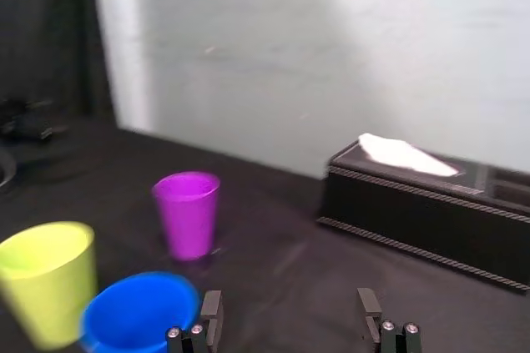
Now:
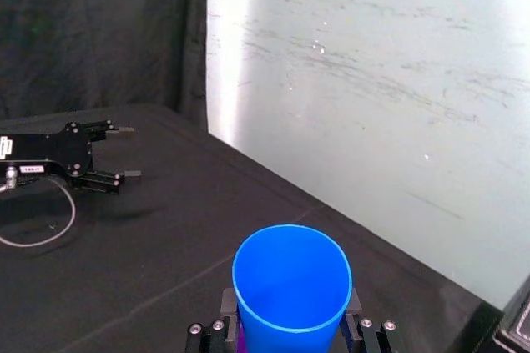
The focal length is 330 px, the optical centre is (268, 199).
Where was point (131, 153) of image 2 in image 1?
[52, 146]
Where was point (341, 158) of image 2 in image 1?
[244, 135]
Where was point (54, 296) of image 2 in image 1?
[4, 228]
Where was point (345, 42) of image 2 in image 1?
[226, 39]
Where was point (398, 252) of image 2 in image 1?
[285, 171]
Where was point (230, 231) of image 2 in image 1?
[151, 177]
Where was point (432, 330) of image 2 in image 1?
[308, 202]
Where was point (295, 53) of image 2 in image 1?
[189, 56]
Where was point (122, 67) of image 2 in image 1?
[28, 82]
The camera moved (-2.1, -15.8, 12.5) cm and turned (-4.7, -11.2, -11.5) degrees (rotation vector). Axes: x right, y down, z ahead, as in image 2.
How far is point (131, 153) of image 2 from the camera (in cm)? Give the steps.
Same point in image 1: (52, 146)
Lens distortion: small
Without the rotation = (52, 146) rotated by (4.7, 11.2, 11.5) degrees = (147, 91)
Disparity in y = 91 - 153 = -62 px
Pixels from centre = 91 - 199 = -108 px
Depth = (focal length * move down - pixels from centre * move ahead) / disparity = (330 * (-15.8) - (-108) * 12.5) / (-62) = (-5214 - (-1350)) / (-62) = -3864 / (-62) = 62.3 cm
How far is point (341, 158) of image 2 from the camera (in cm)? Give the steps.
Same point in image 1: (244, 135)
Lens distortion: small
Without the rotation = (244, 135) rotated by (4.7, 11.2, 11.5) degrees = (325, 109)
Disparity in y = 109 - 158 = -49 px
Pixels from centre = 109 - 199 = -90 px
Depth = (focal length * move down - pixels from centre * move ahead) / disparity = (330 * (-15.8) - (-90) * 12.5) / (-49) = (-5214 - (-1125)) / (-49) = -4089 / (-49) = 83.4 cm
